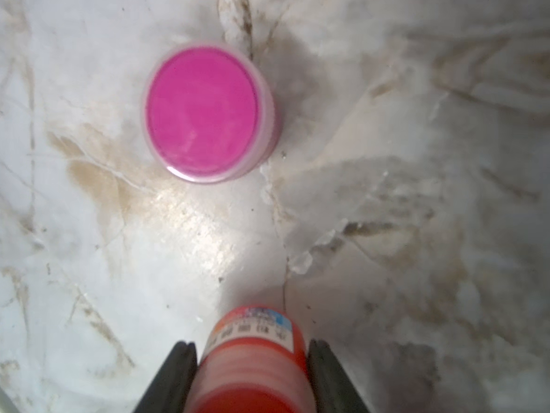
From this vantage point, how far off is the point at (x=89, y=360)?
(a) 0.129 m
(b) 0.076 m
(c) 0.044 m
a
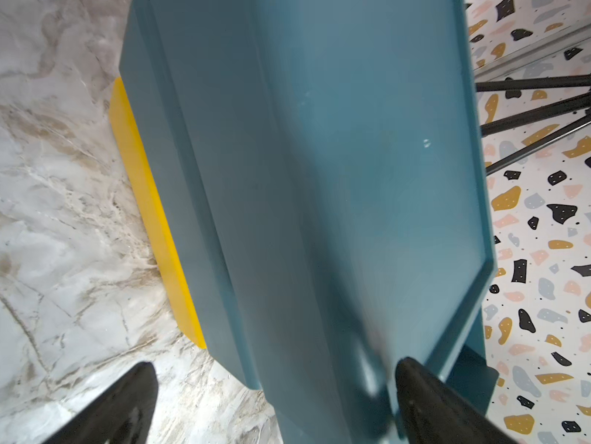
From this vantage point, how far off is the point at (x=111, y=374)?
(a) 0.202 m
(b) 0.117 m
a
